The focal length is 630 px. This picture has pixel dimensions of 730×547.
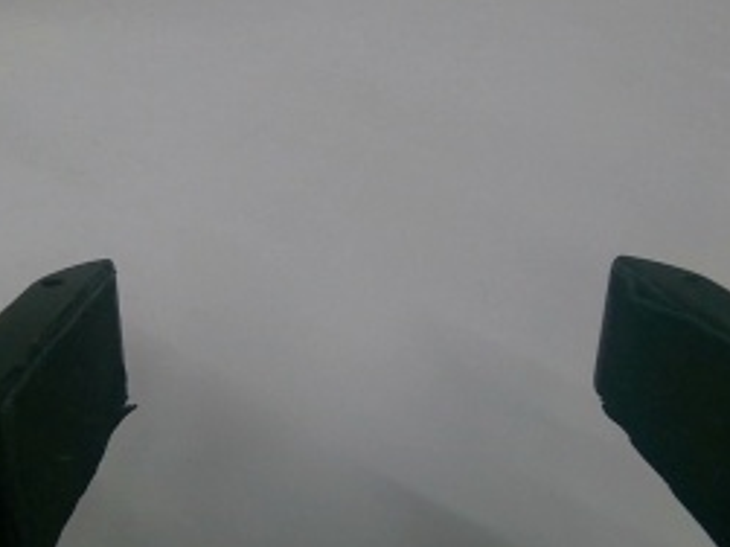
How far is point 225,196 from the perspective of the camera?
15.9cm

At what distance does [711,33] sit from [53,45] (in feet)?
0.935

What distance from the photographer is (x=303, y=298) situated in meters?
0.147

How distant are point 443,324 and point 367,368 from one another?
2.4 cm

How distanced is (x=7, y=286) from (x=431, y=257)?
0.101m

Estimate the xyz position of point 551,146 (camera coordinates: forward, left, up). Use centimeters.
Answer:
(21.1, -6.0, 4.1)

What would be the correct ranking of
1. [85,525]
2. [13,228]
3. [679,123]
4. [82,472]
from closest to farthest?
[82,472]
[85,525]
[13,228]
[679,123]

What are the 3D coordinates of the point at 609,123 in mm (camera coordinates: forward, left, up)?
(230, -86, 53)

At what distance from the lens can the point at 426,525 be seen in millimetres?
123

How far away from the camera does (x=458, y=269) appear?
0.166 m

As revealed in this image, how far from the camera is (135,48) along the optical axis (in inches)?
7.32

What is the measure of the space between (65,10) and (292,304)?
12.7 cm

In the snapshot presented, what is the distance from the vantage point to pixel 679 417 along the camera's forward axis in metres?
0.081

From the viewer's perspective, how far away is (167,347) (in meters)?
0.130

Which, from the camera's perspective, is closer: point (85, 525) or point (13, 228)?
point (85, 525)

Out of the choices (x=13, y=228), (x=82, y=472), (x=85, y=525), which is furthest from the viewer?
(x=13, y=228)

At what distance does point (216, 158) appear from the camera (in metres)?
0.167

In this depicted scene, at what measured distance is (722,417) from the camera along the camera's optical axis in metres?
0.075

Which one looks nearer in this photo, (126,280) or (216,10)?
(126,280)

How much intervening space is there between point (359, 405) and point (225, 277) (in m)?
0.042

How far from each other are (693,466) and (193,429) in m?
0.083

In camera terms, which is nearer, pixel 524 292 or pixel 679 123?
pixel 524 292

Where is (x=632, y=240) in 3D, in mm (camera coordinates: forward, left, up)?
(193, -78, 10)
